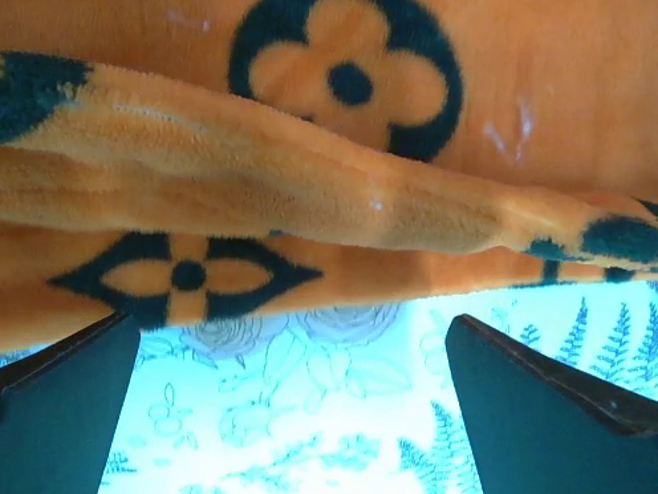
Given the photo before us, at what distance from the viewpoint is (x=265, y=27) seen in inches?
4.99

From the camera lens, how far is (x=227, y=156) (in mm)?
116

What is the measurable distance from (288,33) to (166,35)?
0.029m

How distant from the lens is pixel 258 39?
127mm

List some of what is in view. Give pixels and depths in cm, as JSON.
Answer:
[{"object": "folded orange hem", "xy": [273, 187], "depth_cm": 12.2}]

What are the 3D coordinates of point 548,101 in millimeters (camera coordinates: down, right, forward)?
(-40, 61, 147)

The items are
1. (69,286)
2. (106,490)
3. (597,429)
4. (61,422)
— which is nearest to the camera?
(597,429)

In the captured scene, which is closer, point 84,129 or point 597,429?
point 597,429

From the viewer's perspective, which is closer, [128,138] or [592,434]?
[592,434]

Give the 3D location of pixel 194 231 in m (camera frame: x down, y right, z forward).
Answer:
(-0.004, -0.038, 0.142)

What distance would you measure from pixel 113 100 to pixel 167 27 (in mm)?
27

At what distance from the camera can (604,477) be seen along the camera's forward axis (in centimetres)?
7.6

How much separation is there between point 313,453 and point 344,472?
0.051ft

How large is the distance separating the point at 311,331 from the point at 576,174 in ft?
0.307

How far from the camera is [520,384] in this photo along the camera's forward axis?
10.4cm

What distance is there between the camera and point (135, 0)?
0.118 meters

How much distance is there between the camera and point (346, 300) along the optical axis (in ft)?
0.528

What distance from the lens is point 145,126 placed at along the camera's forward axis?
4.30 inches
